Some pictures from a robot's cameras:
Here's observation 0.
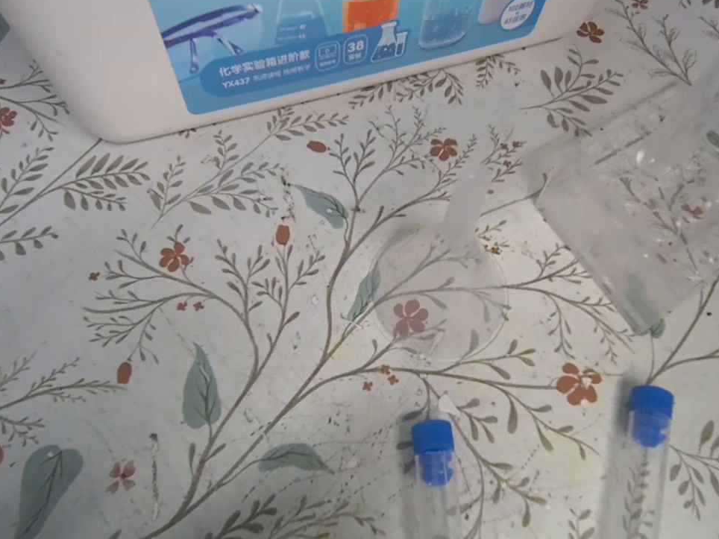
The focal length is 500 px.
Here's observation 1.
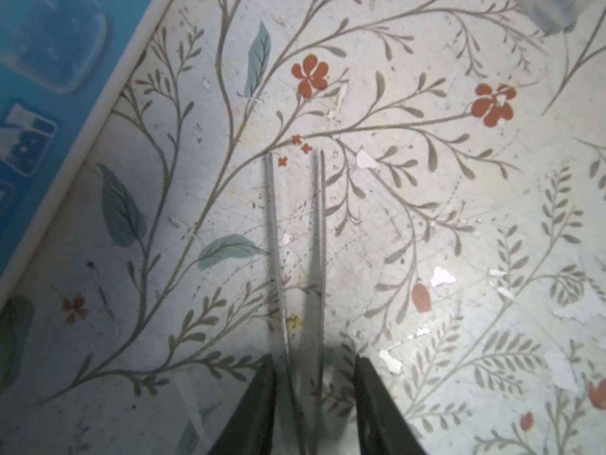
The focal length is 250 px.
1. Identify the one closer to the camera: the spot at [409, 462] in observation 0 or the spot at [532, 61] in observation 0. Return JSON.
{"value": "spot at [409, 462] in observation 0"}
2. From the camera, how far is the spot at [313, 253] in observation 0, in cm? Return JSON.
{"value_cm": 23}
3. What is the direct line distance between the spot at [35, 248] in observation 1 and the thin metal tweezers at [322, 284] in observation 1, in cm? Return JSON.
{"value_cm": 11}
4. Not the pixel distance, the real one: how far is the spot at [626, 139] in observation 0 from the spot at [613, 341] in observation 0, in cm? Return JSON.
{"value_cm": 11}
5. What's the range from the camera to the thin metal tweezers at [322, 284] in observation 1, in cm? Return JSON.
{"value_cm": 10}
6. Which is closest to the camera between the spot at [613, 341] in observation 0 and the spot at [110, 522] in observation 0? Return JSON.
{"value": "spot at [110, 522] in observation 0"}
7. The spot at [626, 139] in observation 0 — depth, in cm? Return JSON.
{"value_cm": 27}
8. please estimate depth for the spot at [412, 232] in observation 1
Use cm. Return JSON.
{"value_cm": 10}
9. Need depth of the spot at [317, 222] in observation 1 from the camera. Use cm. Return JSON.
{"value_cm": 10}
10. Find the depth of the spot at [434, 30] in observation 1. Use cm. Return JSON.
{"value_cm": 10}
